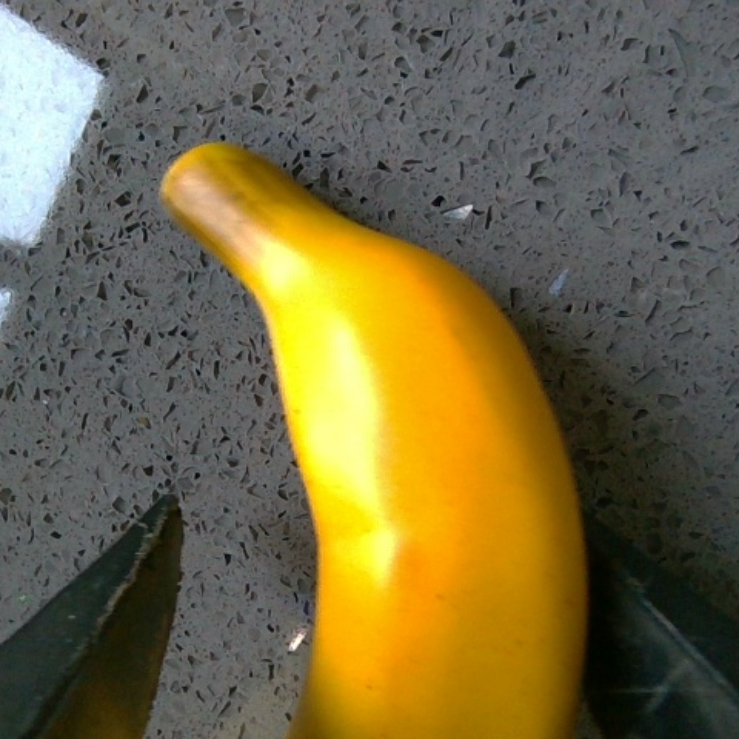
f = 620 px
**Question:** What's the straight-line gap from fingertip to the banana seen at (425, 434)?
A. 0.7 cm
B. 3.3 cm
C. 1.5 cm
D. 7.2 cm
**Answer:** B.

